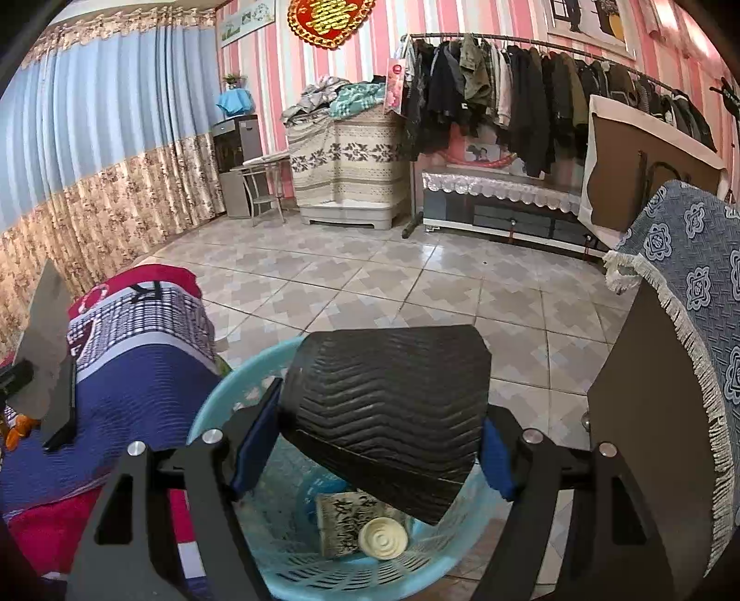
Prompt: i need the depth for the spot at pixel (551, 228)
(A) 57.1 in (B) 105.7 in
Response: A

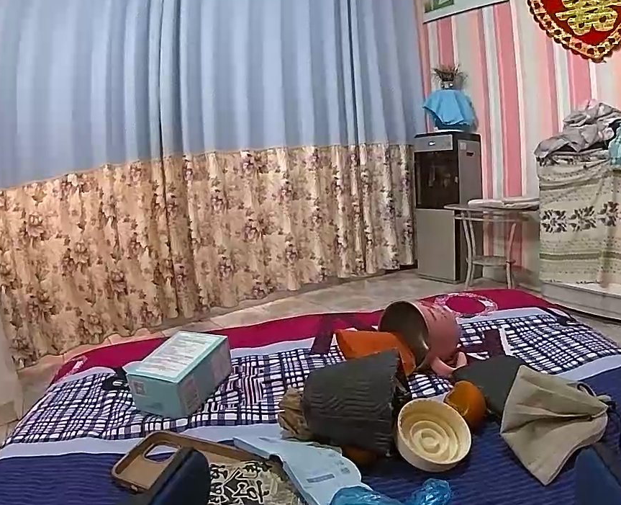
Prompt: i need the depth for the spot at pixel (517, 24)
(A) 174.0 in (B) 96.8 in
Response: B

